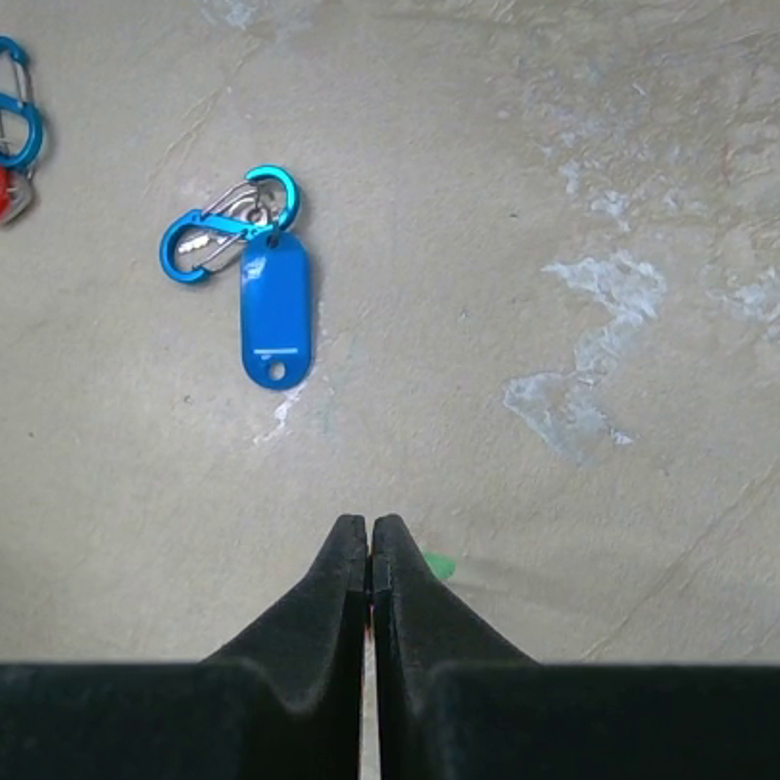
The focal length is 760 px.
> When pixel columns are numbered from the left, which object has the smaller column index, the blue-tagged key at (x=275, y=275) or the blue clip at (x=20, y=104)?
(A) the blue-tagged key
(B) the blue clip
(B) the blue clip
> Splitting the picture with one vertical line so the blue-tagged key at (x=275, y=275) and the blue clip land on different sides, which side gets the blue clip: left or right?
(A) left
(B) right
(A) left
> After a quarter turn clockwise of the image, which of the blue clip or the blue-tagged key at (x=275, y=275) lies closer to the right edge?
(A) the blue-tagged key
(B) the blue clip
(B) the blue clip
